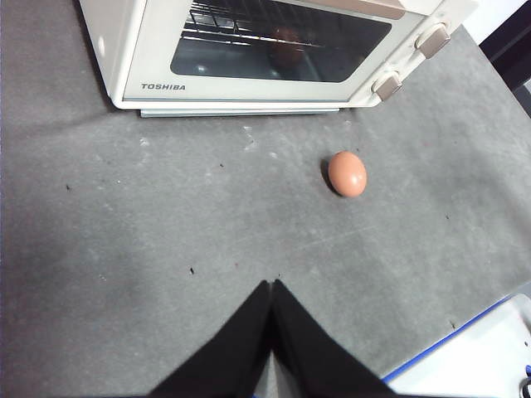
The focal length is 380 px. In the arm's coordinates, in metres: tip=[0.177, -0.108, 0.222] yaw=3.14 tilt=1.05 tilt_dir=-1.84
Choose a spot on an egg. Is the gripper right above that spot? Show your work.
Egg: pixel (348, 173)
Spot straight below the gripper: (153, 393)
Error right in the picture ≈ 0.179 m
Error up in the picture ≈ 0.242 m
Picture right, in the arm's axes = (cos(yaw), sin(yaw)) = (cos(3.14), sin(3.14)) = (-1.000, 0.002)
Picture up, in the arm's axes = (-sin(yaw), cos(yaw)) = (-0.002, -1.000)
Move = error right × picture right + error up × picture up = 0.179 × (-1.000, 0.002) + 0.242 × (-0.002, -1.000) = (-0.179, -0.242) m
Target = tip + move = (0.177, -0.108) + (-0.179, -0.242) = (-0.002, -0.350) m
Length of the move = √((-0.179)² + (-0.242)²) = 0.301 m
Lined up (within 0.02 m)? 0.301 ≥ 0.02, so no
